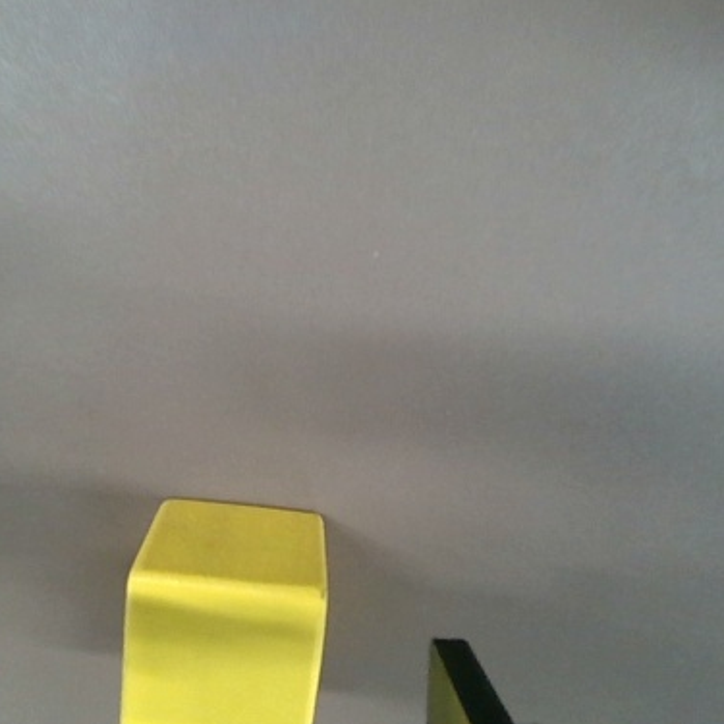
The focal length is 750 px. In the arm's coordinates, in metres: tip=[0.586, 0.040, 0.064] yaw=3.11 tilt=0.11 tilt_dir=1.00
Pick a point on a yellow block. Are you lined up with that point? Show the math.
Yellow block: at (228, 584)
Where the gripper would land: (224, 614)
Offset right in the image ≈ 0.002 m
Offset up in the image ≈ 0.007 m
Image right, in the arm's axes = (cos(yaw), sin(yaw)) = (cos(3.11), sin(3.11)) = (-1.000, 0.032)
Image up, in the arm's axes = (-sin(yaw), cos(yaw)) = (-0.032, -1.000)
Move = offset right × image right + offset up × image up = 0.002 × (-1.000, 0.032) + 0.007 × (-0.032, -1.000) = (-0.002, -0.007) m
New position = tip + move = (0.586, 0.040) + (-0.002, -0.007) = (0.584, 0.033) m
Distance to move = √((-0.002)² + (-0.007)²) = 0.007 m
Lined up (within 0.02 m)? 0.007 < 0.02, so yes
